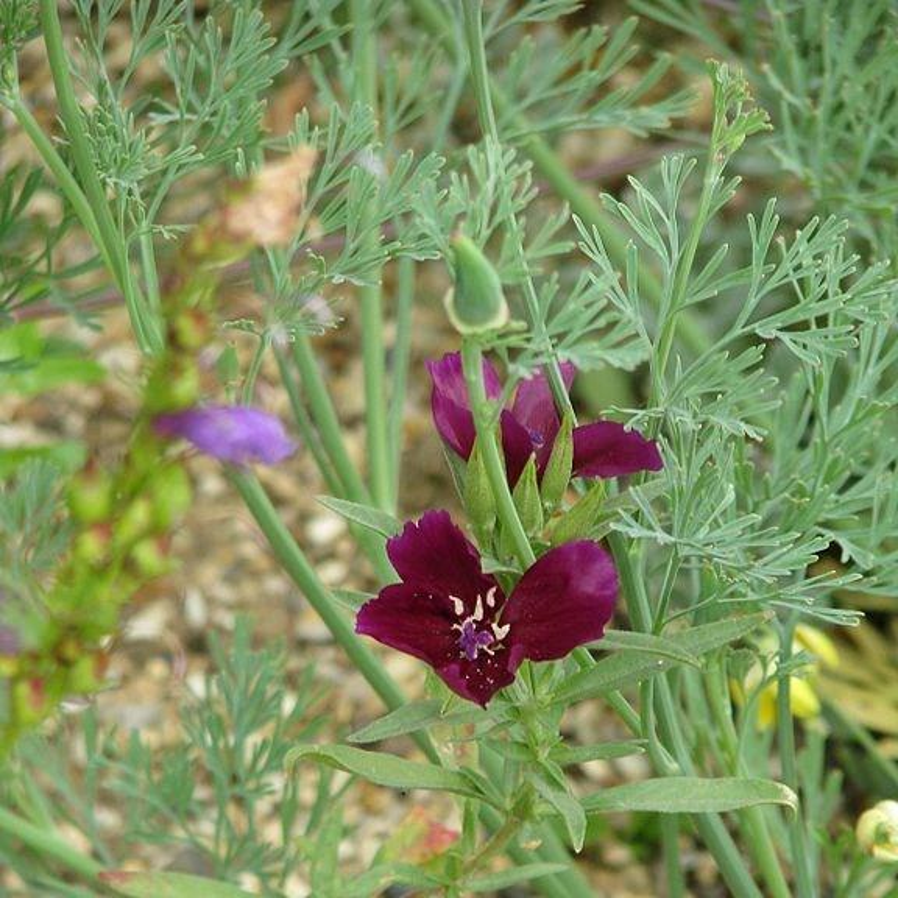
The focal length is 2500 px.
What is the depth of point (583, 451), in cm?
34.1
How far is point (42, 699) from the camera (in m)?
0.253
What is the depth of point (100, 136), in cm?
36.8
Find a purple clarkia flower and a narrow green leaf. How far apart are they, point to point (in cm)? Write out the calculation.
Purple clarkia flower: at (480, 605), depth: about 33.6 cm
Narrow green leaf: at (691, 795), depth: about 35.4 cm
Offset in the image plane: about 4.1 cm
Depth offset = 35.4 - 33.6 = 1.8 cm
Straight-line distance = sqrt(offset in the image plane^2 + depth offset^2) = sqrt(4.1^2 + 1.8^2) = 4.5 cm
